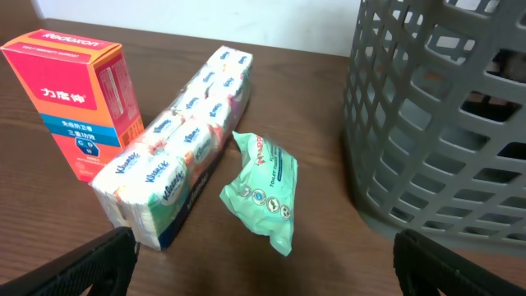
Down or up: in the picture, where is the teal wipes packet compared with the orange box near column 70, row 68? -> down
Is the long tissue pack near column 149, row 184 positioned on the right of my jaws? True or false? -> False.
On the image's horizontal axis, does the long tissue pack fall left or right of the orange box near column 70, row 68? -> right
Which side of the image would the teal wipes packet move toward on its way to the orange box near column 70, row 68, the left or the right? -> left
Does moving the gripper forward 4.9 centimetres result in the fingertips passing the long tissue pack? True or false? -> False.
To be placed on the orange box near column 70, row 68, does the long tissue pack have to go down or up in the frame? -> up
